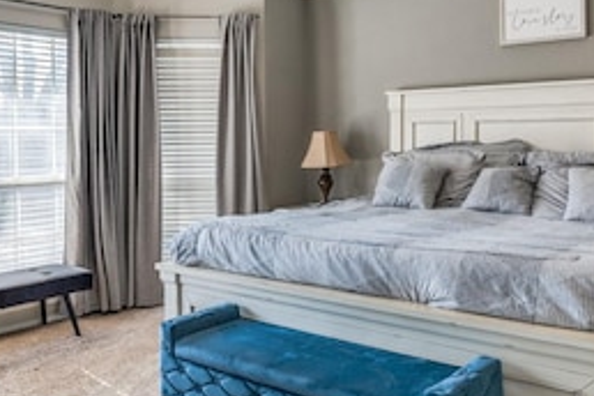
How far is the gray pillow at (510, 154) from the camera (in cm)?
400.4
